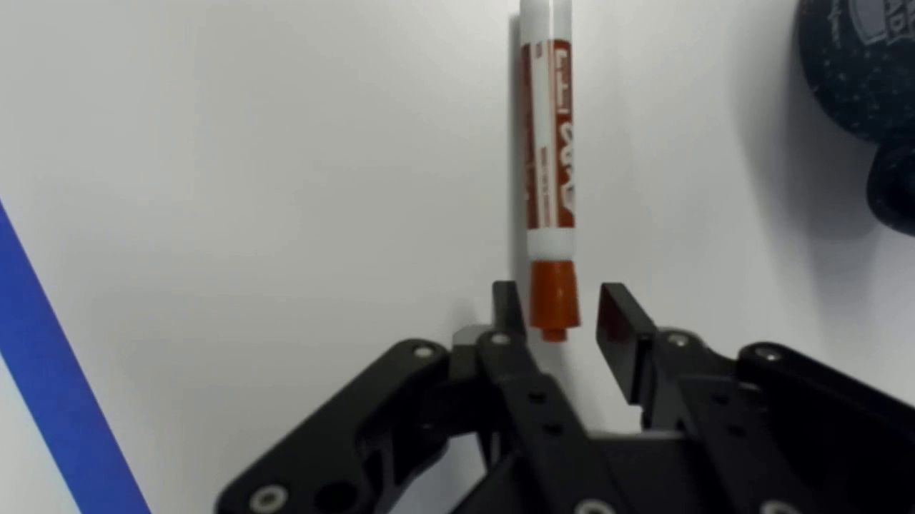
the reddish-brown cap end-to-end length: 2.8 centimetres
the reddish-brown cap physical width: 1.6 centimetres
